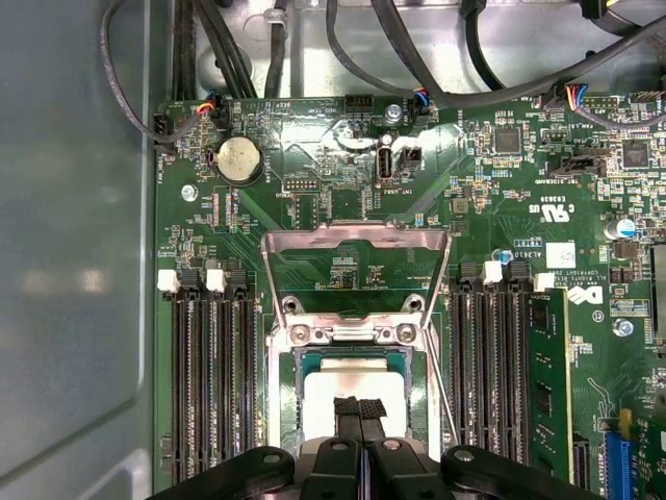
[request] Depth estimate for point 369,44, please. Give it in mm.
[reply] 206 mm
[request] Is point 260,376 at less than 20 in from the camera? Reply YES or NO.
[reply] YES
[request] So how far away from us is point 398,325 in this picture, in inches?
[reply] 7.1 in
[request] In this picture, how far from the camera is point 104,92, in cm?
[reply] 15.6 cm
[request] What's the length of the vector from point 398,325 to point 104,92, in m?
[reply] 0.150 m
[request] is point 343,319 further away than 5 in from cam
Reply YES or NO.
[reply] YES
